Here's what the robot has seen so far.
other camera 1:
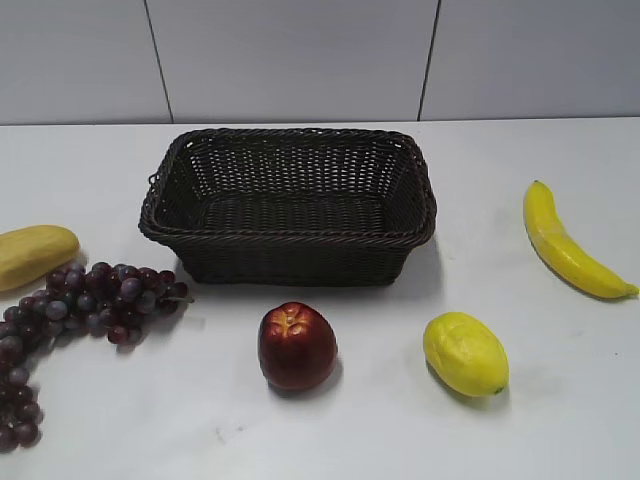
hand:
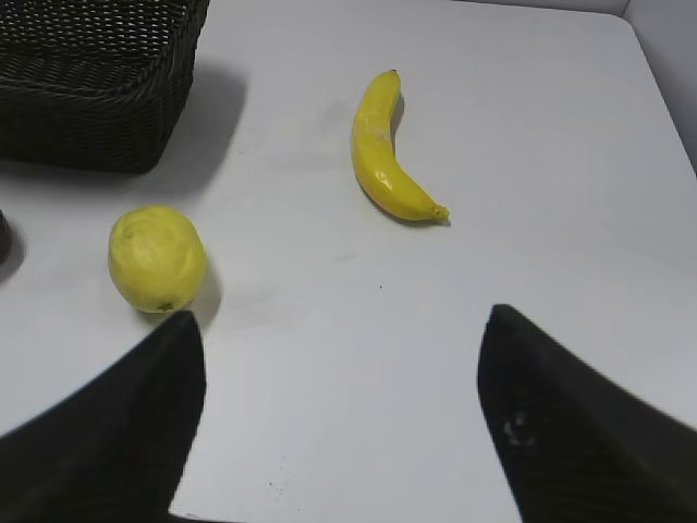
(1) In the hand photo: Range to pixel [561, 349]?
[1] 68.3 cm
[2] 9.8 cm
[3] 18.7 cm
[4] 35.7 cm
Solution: 2
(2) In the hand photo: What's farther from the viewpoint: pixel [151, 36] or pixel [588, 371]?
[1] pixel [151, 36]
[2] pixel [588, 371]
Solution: 1
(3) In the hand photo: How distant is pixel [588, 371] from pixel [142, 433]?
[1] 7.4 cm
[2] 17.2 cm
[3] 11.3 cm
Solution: 1
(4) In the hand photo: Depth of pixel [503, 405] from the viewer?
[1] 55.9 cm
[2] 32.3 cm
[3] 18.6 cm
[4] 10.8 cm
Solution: 4
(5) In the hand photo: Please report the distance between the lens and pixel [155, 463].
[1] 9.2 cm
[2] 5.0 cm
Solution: 1
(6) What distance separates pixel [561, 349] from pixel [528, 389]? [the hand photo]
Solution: 1.0 cm
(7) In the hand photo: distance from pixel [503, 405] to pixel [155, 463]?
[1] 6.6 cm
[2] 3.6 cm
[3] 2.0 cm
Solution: 1
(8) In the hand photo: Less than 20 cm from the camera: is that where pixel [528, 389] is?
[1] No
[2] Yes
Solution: 2
